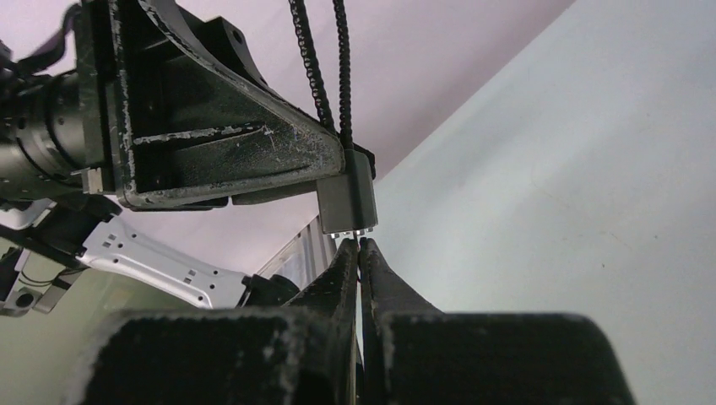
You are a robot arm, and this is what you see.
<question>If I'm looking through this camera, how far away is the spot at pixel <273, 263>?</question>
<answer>Approximately 80.6 centimetres</answer>
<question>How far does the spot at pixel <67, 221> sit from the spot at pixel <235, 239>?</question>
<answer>Approximately 37.8 centimetres</answer>
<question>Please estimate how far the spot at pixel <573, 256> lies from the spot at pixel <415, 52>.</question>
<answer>Approximately 45.5 centimetres</answer>
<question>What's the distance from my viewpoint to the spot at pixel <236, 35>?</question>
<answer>Approximately 19.5 centimetres</answer>
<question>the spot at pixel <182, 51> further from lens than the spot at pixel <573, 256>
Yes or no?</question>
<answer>No</answer>
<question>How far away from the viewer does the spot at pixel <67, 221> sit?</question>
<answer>Approximately 42.2 centimetres</answer>
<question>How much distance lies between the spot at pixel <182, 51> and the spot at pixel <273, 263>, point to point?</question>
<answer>Approximately 70.2 centimetres</answer>
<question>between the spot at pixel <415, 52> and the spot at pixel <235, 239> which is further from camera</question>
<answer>The spot at pixel <235, 239></answer>
